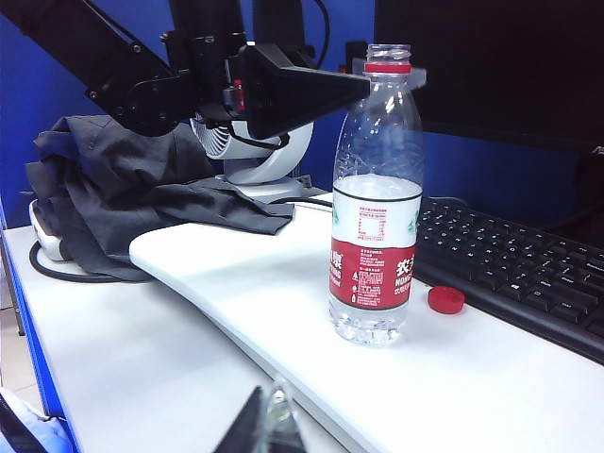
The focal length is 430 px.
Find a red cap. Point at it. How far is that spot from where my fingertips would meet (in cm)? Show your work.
Where the fingertips would meet: at (267, 392), depth ≈ 9.6 cm
Red cap: at (445, 298), depth ≈ 39.9 cm
Ahead = object depth - fingertip depth = 39.9 - 9.6 = 30.3 cm
Right of the fingertips ≈ 13.7 cm
Down from the fingertips ≈ 3.1 cm
Total distance = sqrt(ahead^2 + right^2 + down^2) = sqrt(30.3^2 + 13.7^2 + 3.1^2) = 33.4 cm
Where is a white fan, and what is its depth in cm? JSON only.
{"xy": [256, 156], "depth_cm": 76.2}
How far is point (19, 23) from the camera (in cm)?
33.3
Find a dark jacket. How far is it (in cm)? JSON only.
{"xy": [124, 189], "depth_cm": 58.0}
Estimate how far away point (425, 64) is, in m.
0.532
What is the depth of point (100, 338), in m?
0.433
